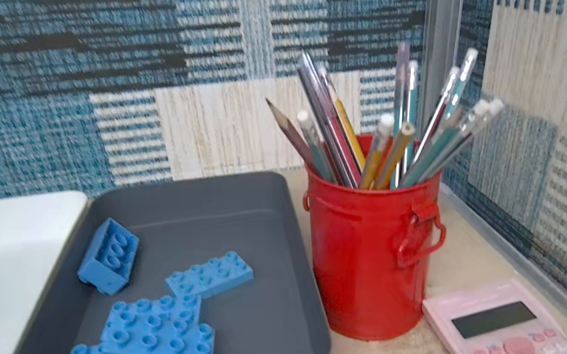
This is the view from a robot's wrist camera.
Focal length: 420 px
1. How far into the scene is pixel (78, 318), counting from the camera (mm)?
331 millimetres
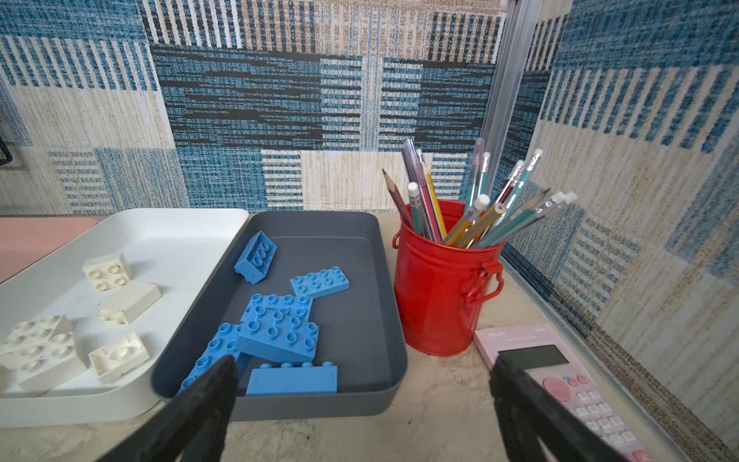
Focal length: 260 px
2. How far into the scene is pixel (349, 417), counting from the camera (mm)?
202 millimetres
